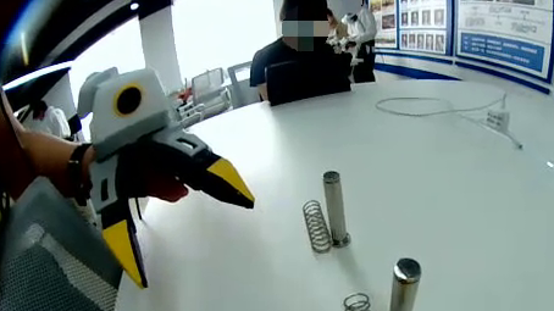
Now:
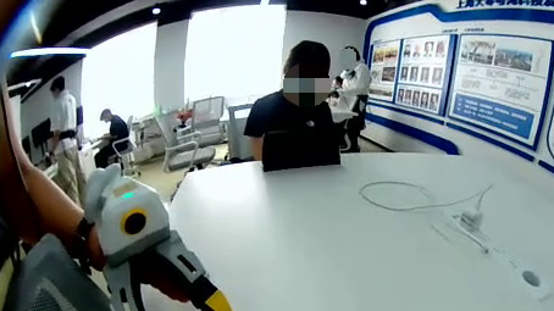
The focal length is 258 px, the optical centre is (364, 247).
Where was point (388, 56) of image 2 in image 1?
[385, 5]
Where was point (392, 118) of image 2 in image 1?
[398, 64]
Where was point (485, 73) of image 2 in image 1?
[488, 10]
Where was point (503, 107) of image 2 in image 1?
[511, 42]
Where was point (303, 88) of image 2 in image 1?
[302, 31]
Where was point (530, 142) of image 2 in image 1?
[543, 74]
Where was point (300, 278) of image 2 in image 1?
[317, 172]
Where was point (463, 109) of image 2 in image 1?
[470, 47]
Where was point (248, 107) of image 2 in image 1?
[248, 65]
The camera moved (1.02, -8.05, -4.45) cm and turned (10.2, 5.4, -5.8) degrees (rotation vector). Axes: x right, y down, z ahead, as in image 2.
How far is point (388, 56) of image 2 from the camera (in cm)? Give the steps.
In image 1: (385, 5)
Lens distortion: too large to triangulate
Estimated depth ≈ 319.0 cm
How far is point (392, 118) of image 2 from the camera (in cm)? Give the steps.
In image 1: (398, 64)
Lens distortion: too large to triangulate
Estimated depth ≈ 355.7 cm
